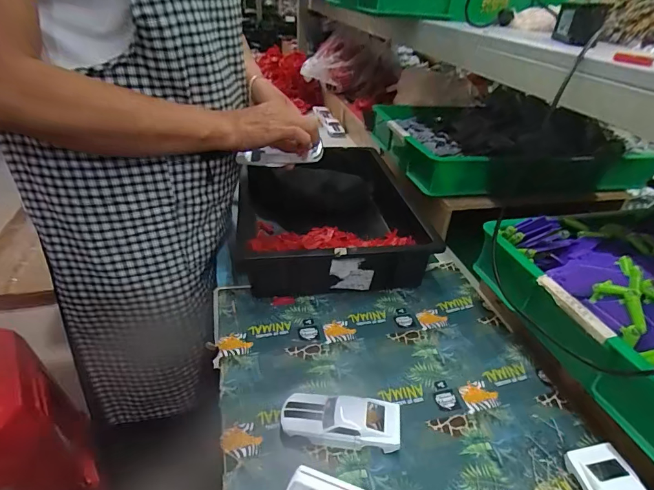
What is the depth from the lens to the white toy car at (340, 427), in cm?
44.7
